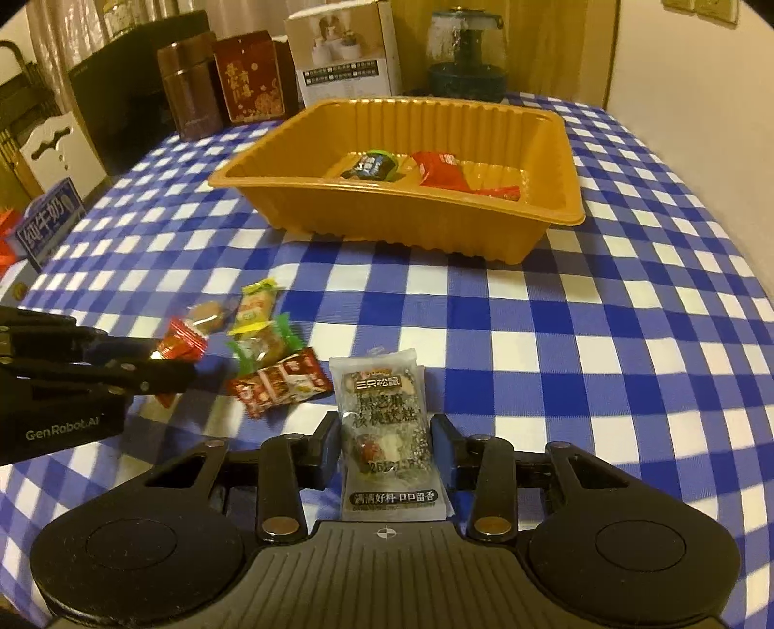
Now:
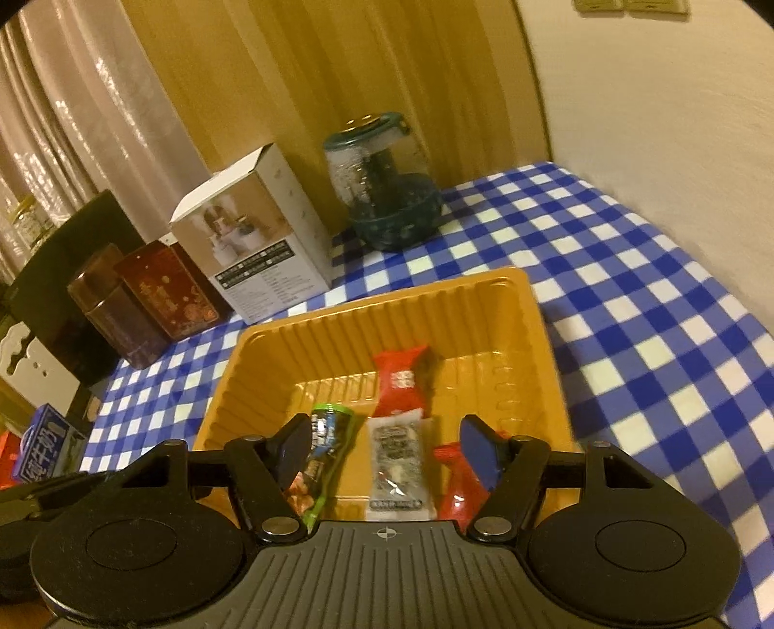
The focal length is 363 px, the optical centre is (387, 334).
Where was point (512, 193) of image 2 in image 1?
[564, 112]
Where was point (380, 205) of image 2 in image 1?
[460, 66]
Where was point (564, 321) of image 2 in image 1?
[579, 178]
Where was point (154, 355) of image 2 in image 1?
[206, 133]
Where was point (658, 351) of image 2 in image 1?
[649, 219]
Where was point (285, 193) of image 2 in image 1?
[387, 32]
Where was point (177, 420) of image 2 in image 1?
[218, 168]
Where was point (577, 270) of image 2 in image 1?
[599, 160]
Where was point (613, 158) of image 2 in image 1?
[653, 115]
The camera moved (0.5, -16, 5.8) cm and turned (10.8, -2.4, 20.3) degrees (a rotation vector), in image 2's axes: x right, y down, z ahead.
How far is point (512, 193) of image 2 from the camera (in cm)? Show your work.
In image 1: (564, 112)
Lens distortion: too large to triangulate
Estimated depth: about 46.6 cm
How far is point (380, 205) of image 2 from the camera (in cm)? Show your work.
In image 1: (460, 66)
Lens distortion: too large to triangulate
Estimated depth: about 40.3 cm
